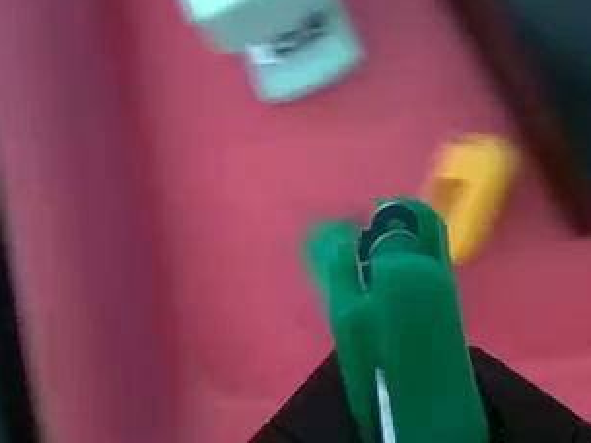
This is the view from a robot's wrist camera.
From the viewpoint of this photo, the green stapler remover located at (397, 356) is 65 millimeters away.
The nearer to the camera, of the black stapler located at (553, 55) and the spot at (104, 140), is the black stapler located at (553, 55).
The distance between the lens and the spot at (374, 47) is 197 millimeters.
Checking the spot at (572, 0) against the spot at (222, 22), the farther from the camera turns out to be the spot at (222, 22).
